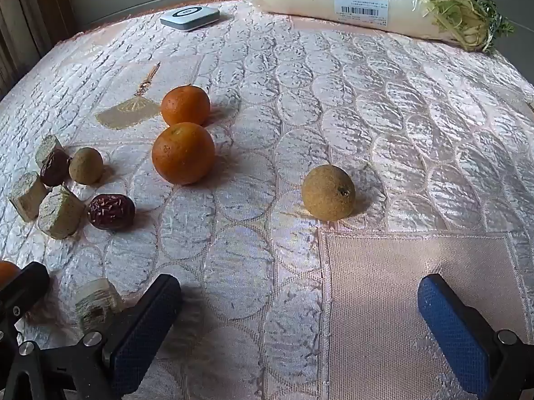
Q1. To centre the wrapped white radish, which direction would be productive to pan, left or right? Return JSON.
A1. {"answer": "right"}

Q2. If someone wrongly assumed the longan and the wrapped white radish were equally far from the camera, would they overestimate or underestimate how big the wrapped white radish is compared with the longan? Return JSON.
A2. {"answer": "underestimate"}

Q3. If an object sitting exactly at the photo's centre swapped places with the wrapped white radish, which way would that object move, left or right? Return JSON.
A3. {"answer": "right"}

